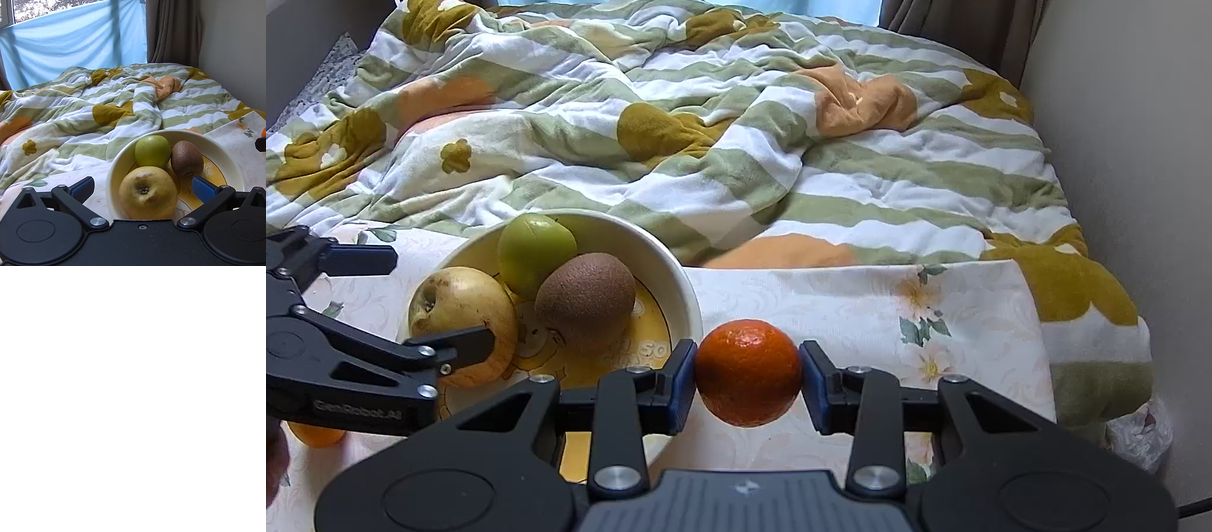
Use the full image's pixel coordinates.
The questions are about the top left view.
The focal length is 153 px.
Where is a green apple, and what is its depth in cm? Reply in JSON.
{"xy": [152, 151], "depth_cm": 20.7}
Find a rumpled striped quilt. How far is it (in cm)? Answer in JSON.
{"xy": [81, 106], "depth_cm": 60.3}
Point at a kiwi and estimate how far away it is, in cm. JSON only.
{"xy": [187, 159], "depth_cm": 20.2}
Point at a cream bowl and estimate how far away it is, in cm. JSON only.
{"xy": [230, 164], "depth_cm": 21.2}
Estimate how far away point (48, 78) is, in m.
1.08
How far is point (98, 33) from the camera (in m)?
0.98
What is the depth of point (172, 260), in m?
0.04
